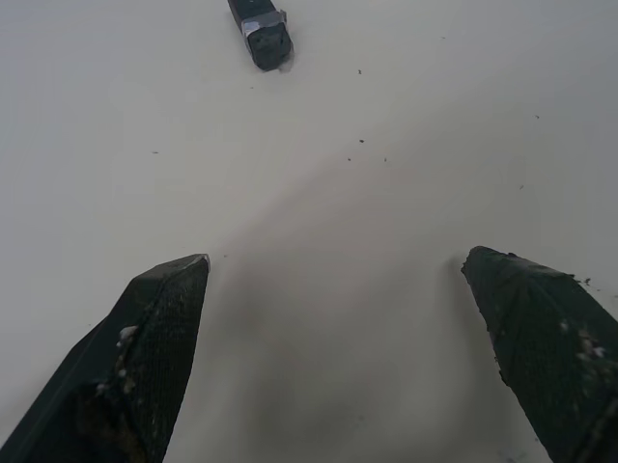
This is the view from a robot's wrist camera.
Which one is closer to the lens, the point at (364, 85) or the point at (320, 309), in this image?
the point at (320, 309)
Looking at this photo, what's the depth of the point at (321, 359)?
0.107 m
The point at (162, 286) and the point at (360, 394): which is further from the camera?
the point at (360, 394)
